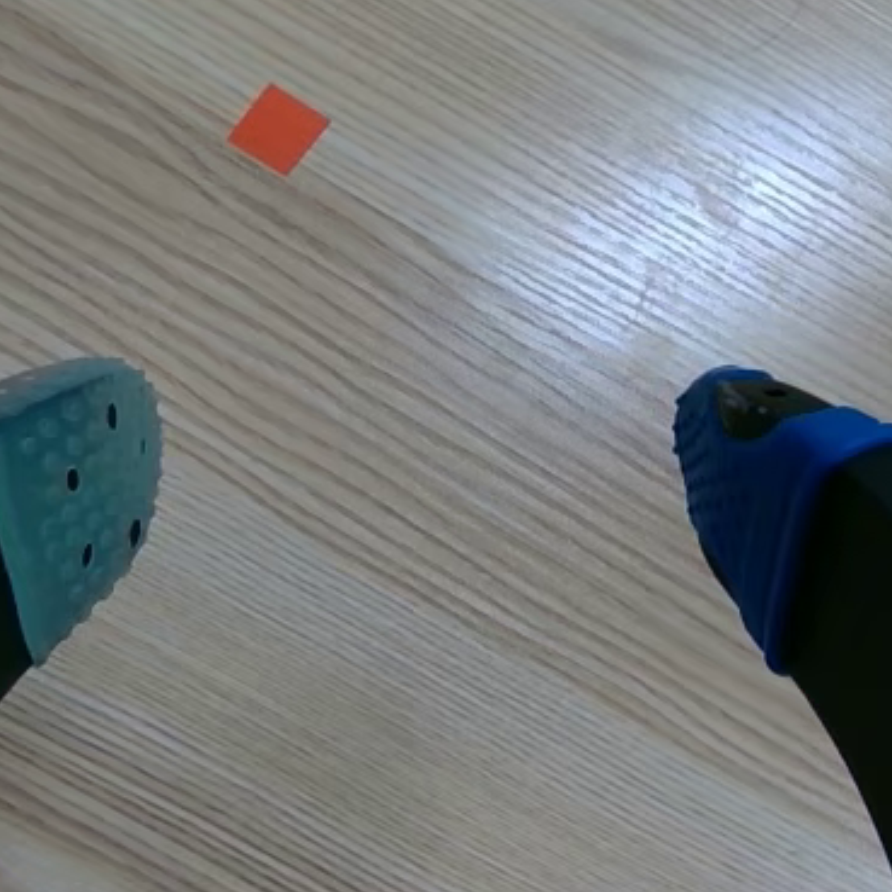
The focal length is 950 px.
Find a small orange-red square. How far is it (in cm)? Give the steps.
Position in the image: (276, 126)
Edge pixels: (244, 109), (309, 152)
Size in the image = sqrt((309 - 244)**2 + (152 - 109)**2) = 78 px
Actual size ~ 2.1 cm
Depth = focal length * actual size / size in the image = 950 * 2.1 / 78 = 25.6 cm
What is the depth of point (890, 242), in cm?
27.9
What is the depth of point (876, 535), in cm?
9.1
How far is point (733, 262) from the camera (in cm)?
27.0
